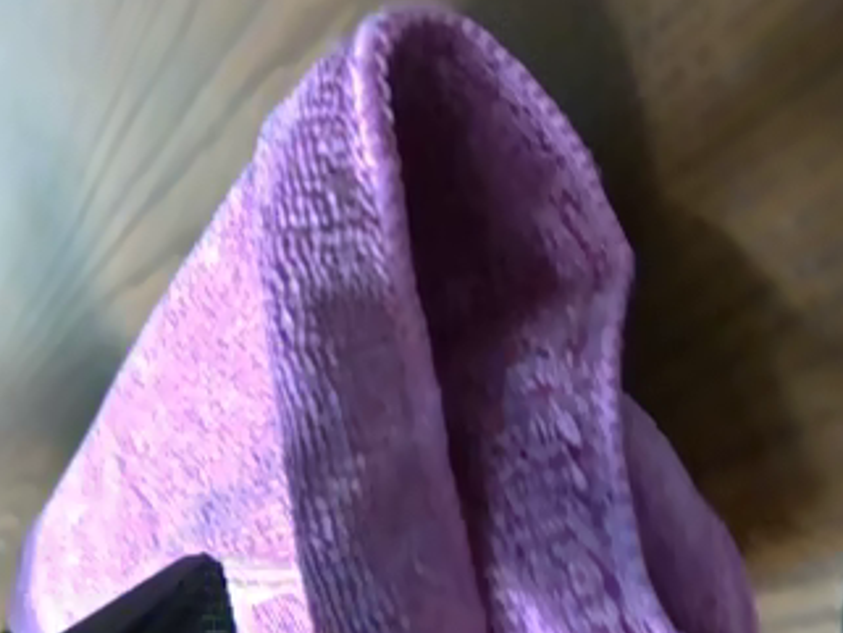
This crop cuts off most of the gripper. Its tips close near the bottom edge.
Image vertical correction to aim the fingers at the cloth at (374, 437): Up.
side offset from the jaws to the cloth: 1.8 centimetres to the left.
the cloth distance along gripper axis: 0.9 centimetres.
